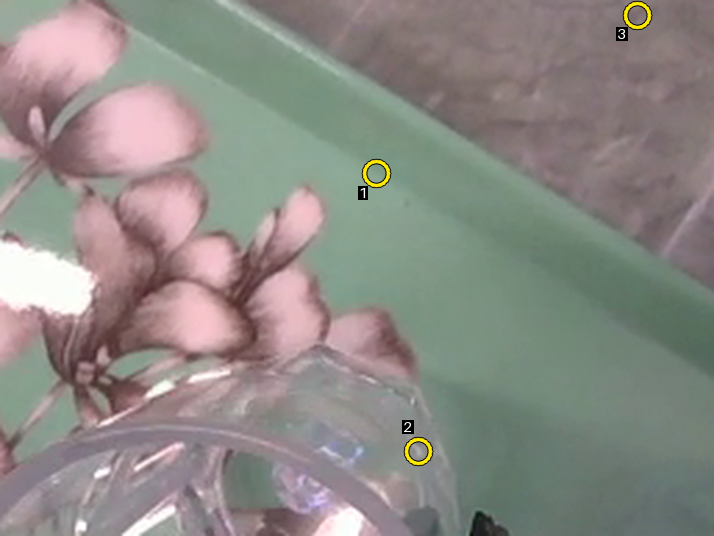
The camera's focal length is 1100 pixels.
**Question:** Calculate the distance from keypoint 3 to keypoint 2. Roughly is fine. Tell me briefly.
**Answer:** It comes to 9cm.

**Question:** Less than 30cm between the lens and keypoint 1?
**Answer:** Yes

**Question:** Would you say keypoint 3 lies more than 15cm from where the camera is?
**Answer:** Yes

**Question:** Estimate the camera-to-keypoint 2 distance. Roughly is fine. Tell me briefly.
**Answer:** Approximately 21cm.

